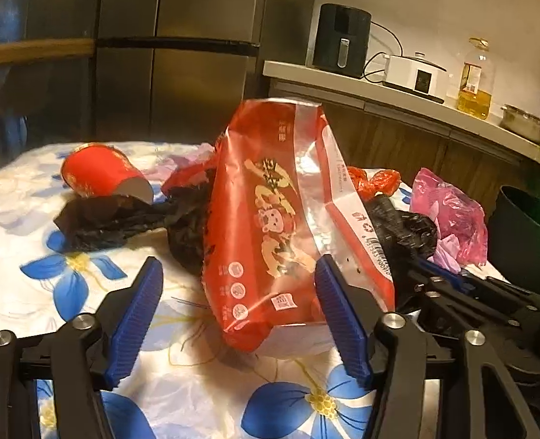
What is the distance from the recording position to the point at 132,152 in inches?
17.41

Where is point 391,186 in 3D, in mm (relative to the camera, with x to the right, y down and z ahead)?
(147, -37, 340)

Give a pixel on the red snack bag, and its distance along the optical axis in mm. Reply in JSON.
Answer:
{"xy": [274, 231], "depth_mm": 144}

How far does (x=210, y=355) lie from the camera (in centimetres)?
17.0

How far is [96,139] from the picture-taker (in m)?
1.134

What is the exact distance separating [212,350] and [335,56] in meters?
1.165

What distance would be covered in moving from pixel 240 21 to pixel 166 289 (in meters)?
0.816

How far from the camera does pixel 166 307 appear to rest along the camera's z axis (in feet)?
0.635

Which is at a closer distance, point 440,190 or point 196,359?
point 196,359

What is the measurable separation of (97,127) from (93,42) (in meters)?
0.387

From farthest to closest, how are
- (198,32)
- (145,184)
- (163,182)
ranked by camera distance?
(198,32), (163,182), (145,184)

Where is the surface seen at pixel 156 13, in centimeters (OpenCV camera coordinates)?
(-37.1, -69.4, 78.8)

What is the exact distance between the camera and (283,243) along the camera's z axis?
142 mm

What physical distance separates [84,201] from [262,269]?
176 mm

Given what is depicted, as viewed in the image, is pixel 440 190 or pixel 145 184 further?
pixel 440 190

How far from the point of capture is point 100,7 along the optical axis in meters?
0.839

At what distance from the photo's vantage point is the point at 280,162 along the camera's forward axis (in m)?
0.163

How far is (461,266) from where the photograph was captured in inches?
12.30
